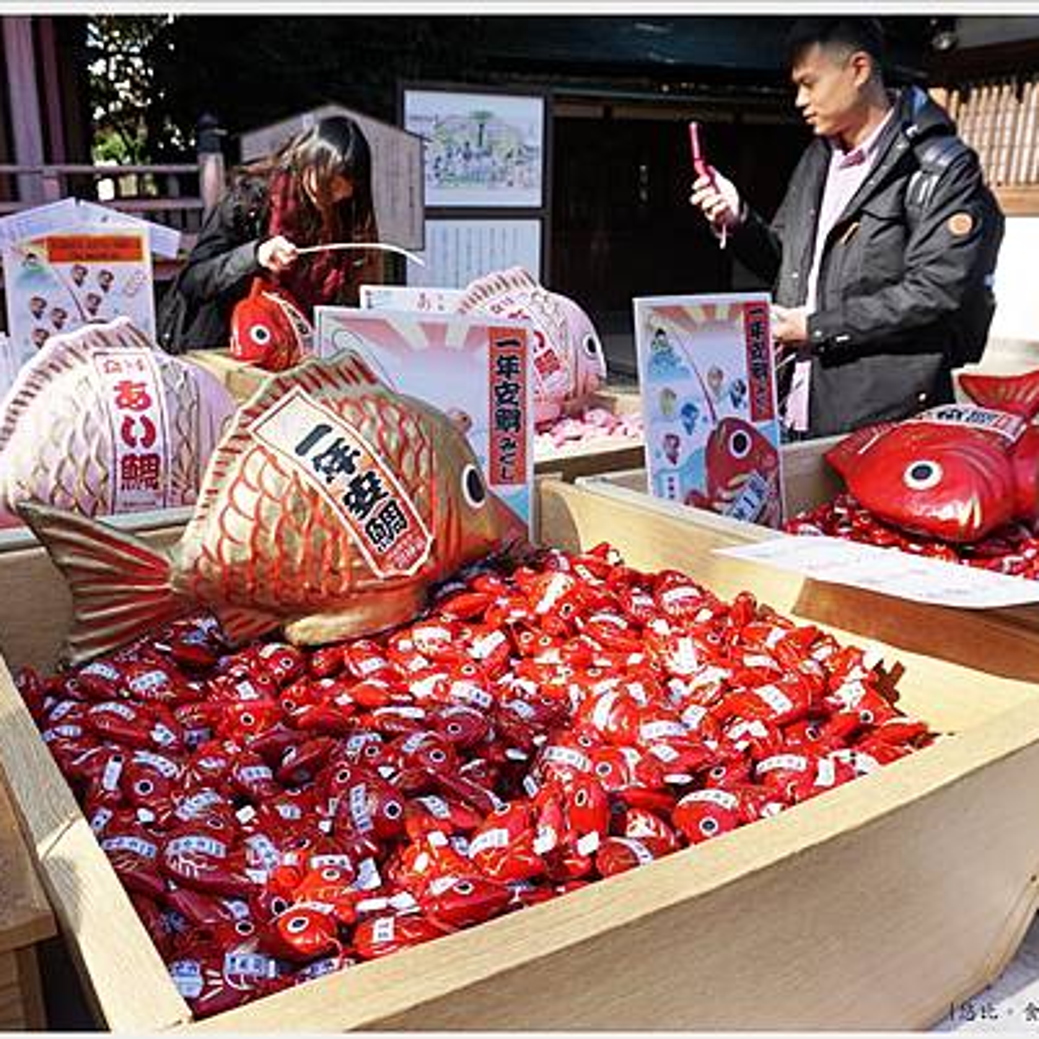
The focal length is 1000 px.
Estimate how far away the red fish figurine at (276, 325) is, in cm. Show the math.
Endpoints: (270, 280), (270, 372)
Real span: about 26.5 cm
Apparent span = 372 - 280 = 92 px
Distance from the camera = focal length * real span / apparent span = 1000 * 26.5 / 92 = 288.0 cm
